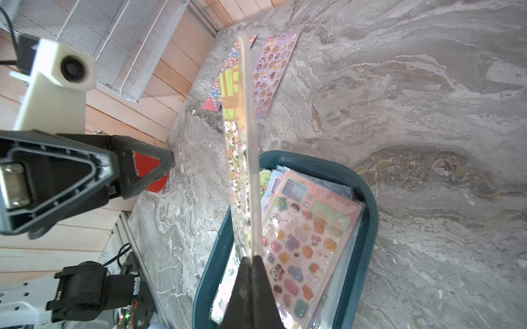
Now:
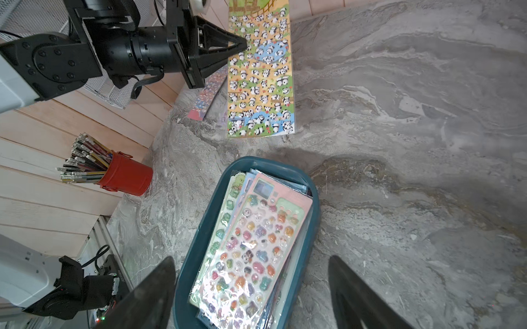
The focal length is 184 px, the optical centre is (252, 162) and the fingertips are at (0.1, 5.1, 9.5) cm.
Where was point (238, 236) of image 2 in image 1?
[265, 246]
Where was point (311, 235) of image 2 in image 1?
[362, 252]
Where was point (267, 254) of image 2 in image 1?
[302, 271]
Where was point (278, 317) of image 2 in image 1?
out of view
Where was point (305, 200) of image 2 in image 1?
[351, 205]
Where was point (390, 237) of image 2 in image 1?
[482, 261]
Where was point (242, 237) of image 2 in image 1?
[269, 248]
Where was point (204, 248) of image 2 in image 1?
[226, 257]
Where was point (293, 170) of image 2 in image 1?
[333, 167]
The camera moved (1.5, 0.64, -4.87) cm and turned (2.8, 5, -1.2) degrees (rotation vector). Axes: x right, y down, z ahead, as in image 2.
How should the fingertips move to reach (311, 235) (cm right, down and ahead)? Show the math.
Same point in image 1: (362, 252)
Lens distortion: small
With the camera's turn undone = (362, 252) rotated by (-2.8, -5, 1.2) degrees = (342, 261)
Shift in x = 342 − 311 = 31 px
Pixels from centre = 342 − 252 = 90 px
Depth = (focal length × move right − pixels from centre × move ahead) ÷ shift = (184 × 1.5 − 90 × (-4.87)) ÷ 31 = (276 − (-438.3)) ÷ 31 = 714.3 ÷ 31 = 23.0 cm
Right of the camera ≈ 7.3 cm
Down from the camera ≈ 8.5 cm
Offset = (right, down, depth) − fingertips = (7.3, 8.5, 23.0) − (0.1, 5.1, 9.5) = (7.2, 3.4, 13.5) cm
Is that point where the fingertips would close? no
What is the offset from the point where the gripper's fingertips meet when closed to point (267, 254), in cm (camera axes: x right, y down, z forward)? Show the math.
Same point in image 1: (302, 271)
Lens distortion: small
With the camera's turn undone = (302, 271) rotated by (-2.8, -5, 1.2) degrees = (284, 282)
Shift in y = 282 − 254 = 28 px
Pixels from centre = 282 − 162 = 120 px
Depth = (focal length × move down − pixels from centre × move ahead) ÷ shift = (184 × 0.64 − 120 × (-4.87)) ÷ 28 = (117.76 − (-584.4)) ÷ 28 = 702.16 ÷ 28 = 25.1 cm
Right of the camera ≈ 2.0 cm
Down from the camera ≈ 11.7 cm
Offset = (right, down, depth) − fingertips = (2.0, 11.7, 25.1) − (0.1, 5.1, 9.5) = (1.9, 6.6, 15.6) cm
Is that point where the fingertips would close? no
